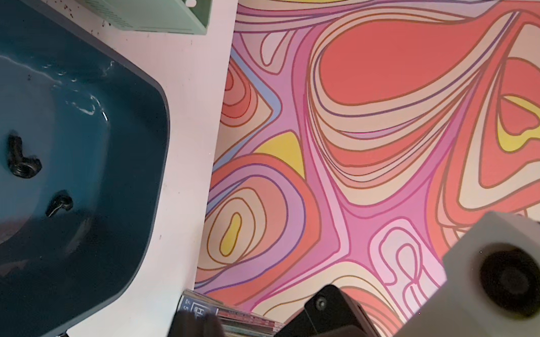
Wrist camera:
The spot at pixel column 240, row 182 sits 74.8 centimetres from the camera.
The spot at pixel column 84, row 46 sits 17.2 centimetres from the camera.
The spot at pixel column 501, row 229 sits 13.7 centimetres from the camera.
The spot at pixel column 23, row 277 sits 22.0 centimetres from the camera.
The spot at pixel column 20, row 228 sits 21.5 centimetres from the camera.
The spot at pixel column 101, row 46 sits 17.9 centimetres from the camera.
